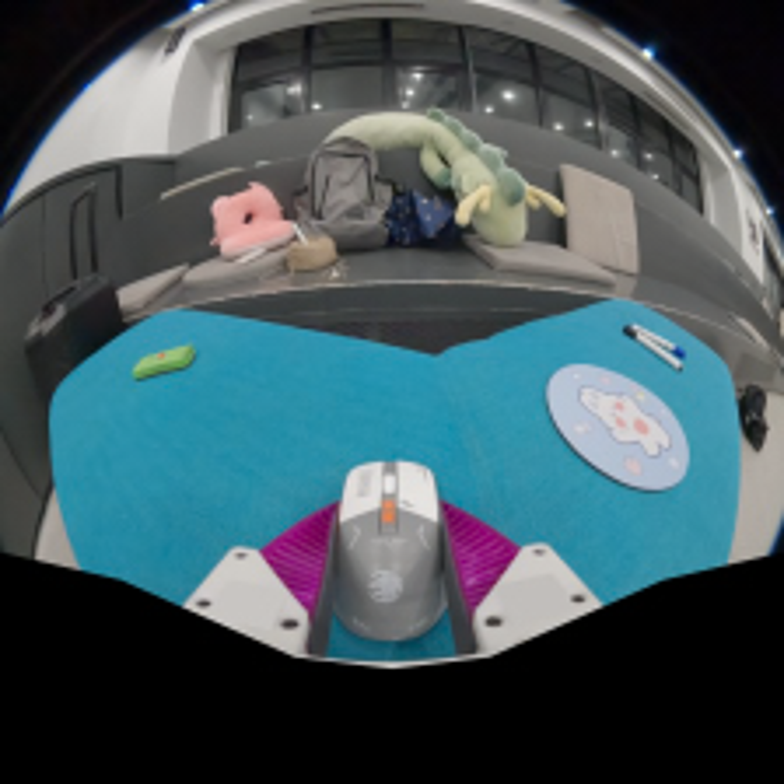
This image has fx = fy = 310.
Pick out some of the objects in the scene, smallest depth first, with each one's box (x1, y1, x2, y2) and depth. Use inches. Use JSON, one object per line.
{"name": "round blue mouse pad", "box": [546, 364, 690, 490], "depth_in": 9.9}
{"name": "green eraser", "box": [133, 346, 196, 382], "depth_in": 13.9}
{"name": "green dragon plush toy", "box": [326, 108, 567, 245], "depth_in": 29.9}
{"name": "tan pouch", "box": [287, 234, 340, 273], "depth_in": 30.6}
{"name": "beige cushion", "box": [182, 248, 287, 290], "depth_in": 30.8}
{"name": "beige cushion", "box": [462, 234, 616, 287], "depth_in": 32.4}
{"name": "gray backpack", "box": [294, 136, 392, 252], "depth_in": 34.2}
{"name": "dark blue bag", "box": [385, 189, 462, 248], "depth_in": 37.0}
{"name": "pink neck pillow", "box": [210, 182, 294, 259], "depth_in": 37.1}
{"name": "beige cushion", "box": [560, 164, 640, 273], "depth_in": 37.8}

